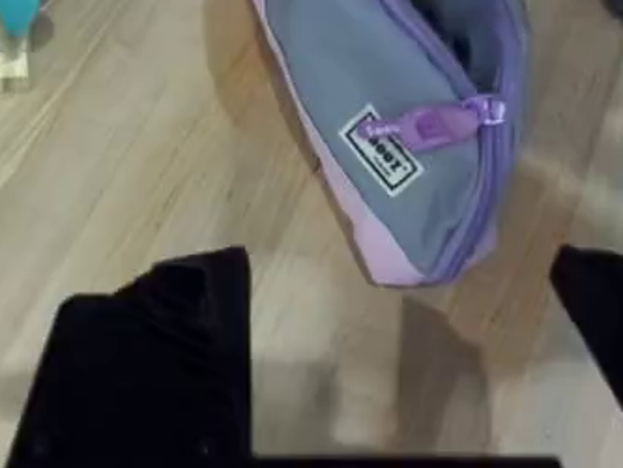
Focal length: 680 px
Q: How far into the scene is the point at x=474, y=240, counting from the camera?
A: approx. 12.3 inches
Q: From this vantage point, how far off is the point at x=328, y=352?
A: approx. 13.2 inches
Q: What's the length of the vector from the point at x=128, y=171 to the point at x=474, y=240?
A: approx. 6.8 inches
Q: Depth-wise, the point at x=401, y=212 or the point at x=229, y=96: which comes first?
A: the point at x=401, y=212
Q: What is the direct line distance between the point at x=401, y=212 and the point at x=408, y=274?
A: approx. 1.3 inches
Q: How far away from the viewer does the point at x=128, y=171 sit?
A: approx. 13.5 inches
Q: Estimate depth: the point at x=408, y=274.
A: approx. 12.9 inches
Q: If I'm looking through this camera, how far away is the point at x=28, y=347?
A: approx. 12.2 inches
